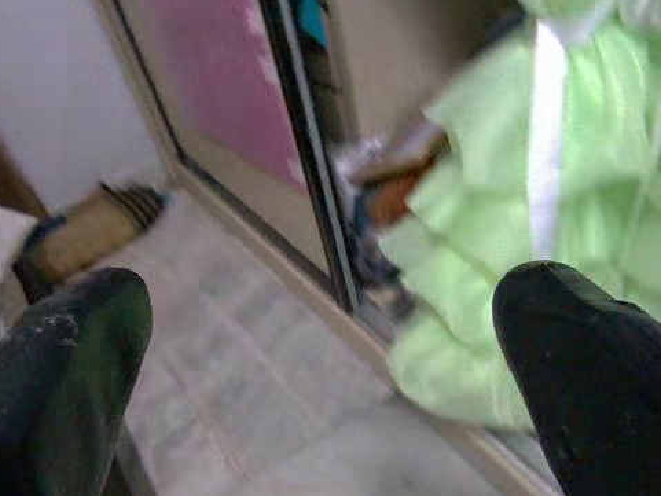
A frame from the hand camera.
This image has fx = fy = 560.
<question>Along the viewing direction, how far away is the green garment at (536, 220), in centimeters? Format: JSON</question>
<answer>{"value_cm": 53.5}</answer>
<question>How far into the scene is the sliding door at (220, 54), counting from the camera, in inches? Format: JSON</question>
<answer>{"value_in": 34.5}</answer>
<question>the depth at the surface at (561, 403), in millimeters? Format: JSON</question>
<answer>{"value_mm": 83}</answer>
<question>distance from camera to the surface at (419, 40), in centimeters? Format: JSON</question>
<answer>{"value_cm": 87.6}</answer>
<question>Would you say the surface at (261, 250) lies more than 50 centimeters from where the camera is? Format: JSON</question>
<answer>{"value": true}</answer>
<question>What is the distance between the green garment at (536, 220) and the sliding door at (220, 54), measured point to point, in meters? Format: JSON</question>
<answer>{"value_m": 0.572}</answer>
